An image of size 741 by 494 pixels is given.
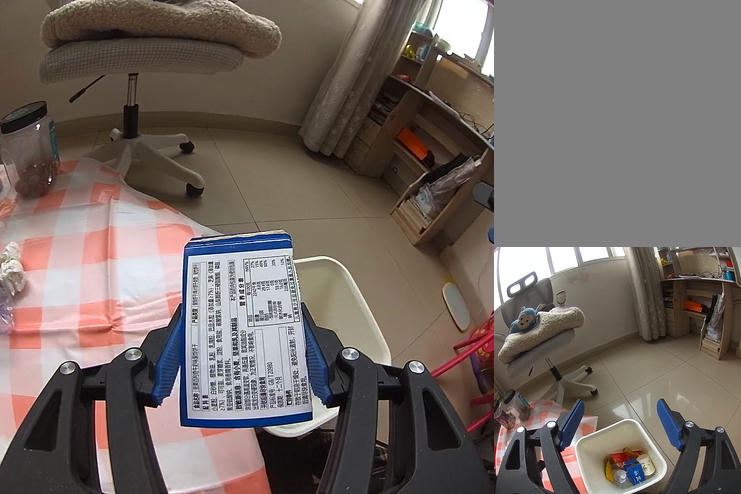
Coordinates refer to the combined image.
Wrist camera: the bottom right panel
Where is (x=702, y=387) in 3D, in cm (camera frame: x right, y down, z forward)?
(57.7, 11.5, 63.3)

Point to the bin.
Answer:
[585, 448]

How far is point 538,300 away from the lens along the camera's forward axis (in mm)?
699

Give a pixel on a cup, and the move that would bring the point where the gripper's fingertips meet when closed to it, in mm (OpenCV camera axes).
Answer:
(647, 463), offset (105, 321, 204)

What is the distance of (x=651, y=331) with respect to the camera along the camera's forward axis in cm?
119.5

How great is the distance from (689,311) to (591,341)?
119.1 centimetres

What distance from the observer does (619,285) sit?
107.2 cm

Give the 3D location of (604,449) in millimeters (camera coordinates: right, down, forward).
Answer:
(-53, 317, 389)

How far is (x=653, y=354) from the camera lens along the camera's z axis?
1094 mm

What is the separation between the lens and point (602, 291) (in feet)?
3.46

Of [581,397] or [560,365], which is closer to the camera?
[581,397]

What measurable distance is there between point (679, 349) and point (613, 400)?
0.82m

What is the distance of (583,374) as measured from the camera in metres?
1.11

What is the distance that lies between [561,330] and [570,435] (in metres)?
0.57

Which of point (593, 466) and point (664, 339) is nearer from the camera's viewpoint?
point (593, 466)

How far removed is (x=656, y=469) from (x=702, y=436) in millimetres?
444

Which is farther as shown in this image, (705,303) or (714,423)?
(705,303)

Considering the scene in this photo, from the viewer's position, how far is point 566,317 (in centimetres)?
49.8

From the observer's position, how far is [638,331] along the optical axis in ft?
4.68
